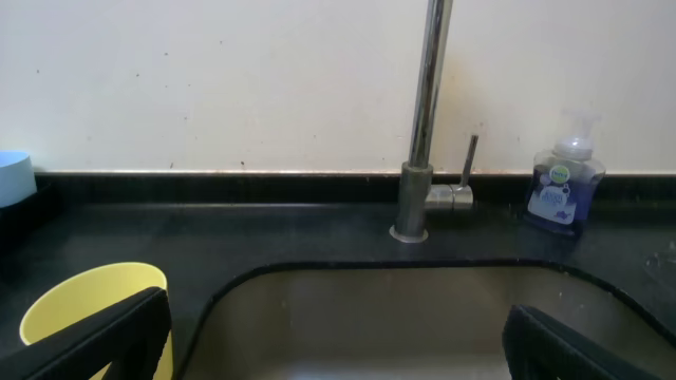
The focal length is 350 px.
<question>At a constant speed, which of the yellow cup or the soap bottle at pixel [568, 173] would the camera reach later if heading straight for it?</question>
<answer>The soap bottle</answer>
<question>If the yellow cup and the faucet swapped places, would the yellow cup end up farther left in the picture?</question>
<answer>No</answer>
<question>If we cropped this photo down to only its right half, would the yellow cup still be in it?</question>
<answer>No</answer>
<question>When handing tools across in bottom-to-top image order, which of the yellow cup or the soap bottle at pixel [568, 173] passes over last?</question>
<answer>The soap bottle</answer>
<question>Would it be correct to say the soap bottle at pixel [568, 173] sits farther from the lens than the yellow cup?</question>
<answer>Yes</answer>
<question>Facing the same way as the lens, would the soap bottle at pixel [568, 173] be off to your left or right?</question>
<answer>Right</answer>
